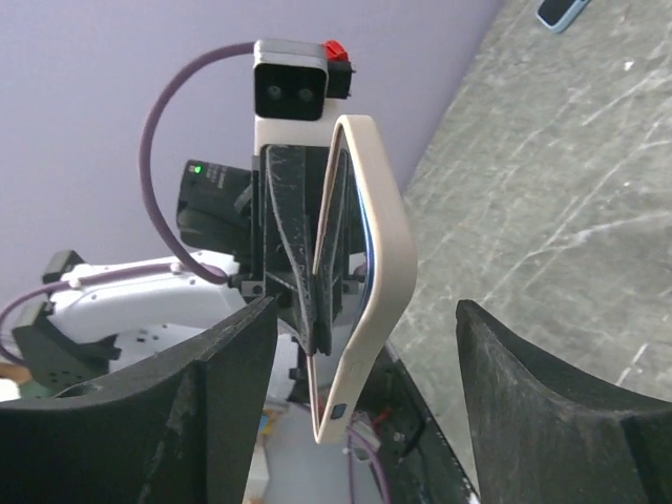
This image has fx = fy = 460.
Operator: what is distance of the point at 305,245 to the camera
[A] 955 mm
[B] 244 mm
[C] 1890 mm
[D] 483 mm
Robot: [B]
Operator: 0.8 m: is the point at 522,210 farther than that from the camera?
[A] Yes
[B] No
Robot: [B]
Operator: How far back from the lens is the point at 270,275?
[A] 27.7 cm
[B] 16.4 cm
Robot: [A]
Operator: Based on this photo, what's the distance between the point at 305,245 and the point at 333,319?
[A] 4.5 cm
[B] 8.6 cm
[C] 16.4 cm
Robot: [A]
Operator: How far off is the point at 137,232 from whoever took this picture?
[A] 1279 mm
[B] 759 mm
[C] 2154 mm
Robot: [B]
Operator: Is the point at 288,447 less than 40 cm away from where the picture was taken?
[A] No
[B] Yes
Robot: [A]
